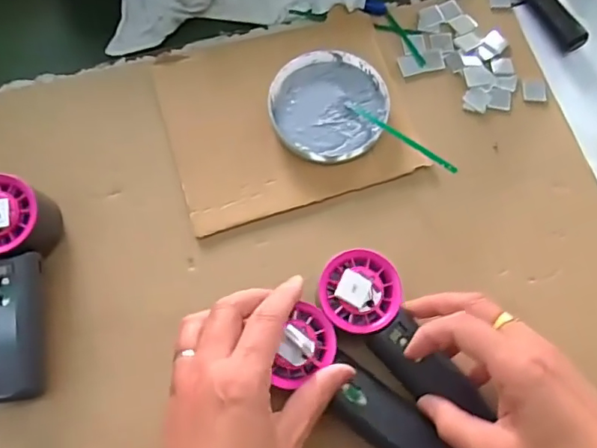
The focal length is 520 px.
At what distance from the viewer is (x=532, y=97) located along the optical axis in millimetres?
463

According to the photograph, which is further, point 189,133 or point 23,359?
point 189,133

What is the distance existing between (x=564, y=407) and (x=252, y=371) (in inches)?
6.73

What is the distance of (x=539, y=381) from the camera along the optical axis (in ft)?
0.927

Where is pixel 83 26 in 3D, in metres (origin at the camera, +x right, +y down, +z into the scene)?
(-0.240, -0.221, 0.601)

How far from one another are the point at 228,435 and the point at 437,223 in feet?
0.798

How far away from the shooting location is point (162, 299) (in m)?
0.412

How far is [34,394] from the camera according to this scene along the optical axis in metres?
0.381

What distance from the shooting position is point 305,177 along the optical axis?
439 mm

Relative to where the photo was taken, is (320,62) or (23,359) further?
(320,62)

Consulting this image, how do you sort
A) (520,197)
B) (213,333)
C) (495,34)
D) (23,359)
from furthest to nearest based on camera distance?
(495,34) → (520,197) → (23,359) → (213,333)

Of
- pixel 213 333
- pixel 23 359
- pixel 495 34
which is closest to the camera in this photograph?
pixel 213 333

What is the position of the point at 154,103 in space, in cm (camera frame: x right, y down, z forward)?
(-12.4, -10.5, 46.1)

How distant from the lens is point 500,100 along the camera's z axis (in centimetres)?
46.0

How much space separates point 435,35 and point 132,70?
0.914 feet

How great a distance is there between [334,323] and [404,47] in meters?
0.272

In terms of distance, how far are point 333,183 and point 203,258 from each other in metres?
0.123

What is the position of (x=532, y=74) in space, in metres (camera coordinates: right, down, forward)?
(0.215, -0.137, 0.470)

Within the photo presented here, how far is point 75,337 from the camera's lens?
0.400 m

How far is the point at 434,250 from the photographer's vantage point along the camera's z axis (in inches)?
16.66

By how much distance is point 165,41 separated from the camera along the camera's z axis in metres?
0.493

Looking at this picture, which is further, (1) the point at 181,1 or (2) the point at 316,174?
(1) the point at 181,1

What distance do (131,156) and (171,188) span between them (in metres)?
0.048
